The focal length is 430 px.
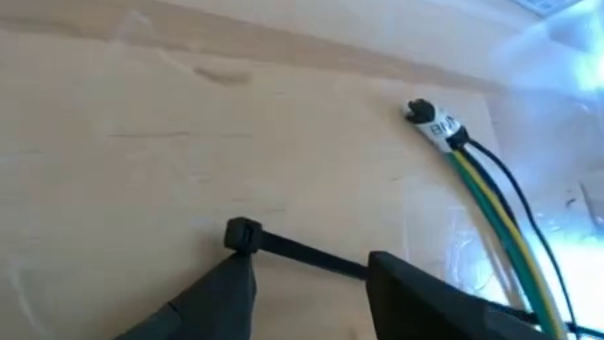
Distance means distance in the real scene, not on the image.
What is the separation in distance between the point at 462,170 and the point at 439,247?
0.122 ft

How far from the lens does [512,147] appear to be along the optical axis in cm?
22.3

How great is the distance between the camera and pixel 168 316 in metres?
0.066

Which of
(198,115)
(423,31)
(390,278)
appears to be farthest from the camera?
(423,31)

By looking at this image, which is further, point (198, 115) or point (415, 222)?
point (415, 222)

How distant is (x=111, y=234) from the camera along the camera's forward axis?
90 millimetres

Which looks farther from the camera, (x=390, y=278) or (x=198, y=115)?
(x=198, y=115)

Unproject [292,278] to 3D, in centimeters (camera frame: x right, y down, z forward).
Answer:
(-0.3, 2.9, 11.7)

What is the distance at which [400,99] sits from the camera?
0.174m

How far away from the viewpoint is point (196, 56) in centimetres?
11.6

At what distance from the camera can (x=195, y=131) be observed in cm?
11.0

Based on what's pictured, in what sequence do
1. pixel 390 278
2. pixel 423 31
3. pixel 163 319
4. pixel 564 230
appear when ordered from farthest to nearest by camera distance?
pixel 564 230 → pixel 423 31 → pixel 390 278 → pixel 163 319

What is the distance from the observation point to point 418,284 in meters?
0.084

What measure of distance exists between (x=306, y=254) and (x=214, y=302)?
4.9 centimetres

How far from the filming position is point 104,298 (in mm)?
85

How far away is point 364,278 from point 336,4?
0.098 meters

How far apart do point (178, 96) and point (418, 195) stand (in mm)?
97

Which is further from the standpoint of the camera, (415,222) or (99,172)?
(415,222)

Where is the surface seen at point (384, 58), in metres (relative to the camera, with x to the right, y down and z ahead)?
(0.031, -0.043, 0.174)

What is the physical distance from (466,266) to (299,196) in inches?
3.27

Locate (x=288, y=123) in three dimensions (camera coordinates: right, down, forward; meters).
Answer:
(-0.004, -0.014, 0.133)

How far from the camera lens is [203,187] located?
0.352 feet
